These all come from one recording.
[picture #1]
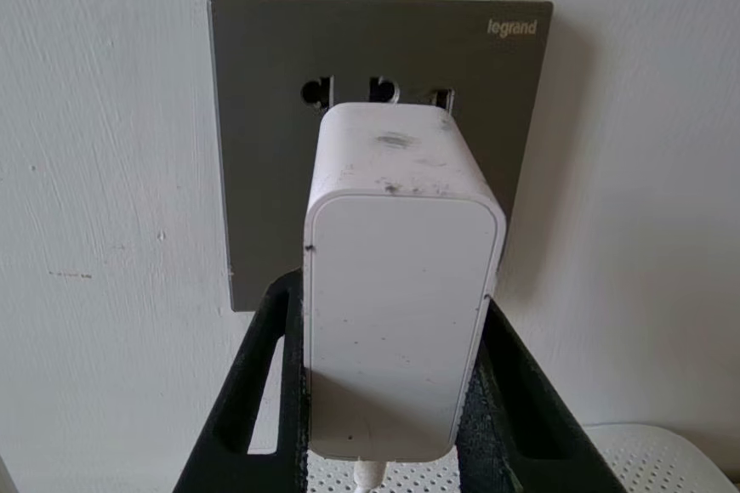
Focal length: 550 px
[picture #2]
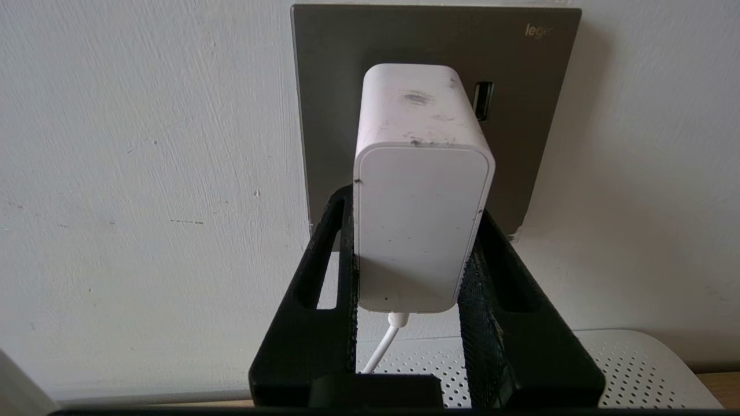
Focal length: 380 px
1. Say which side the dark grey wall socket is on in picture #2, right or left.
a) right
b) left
a) right
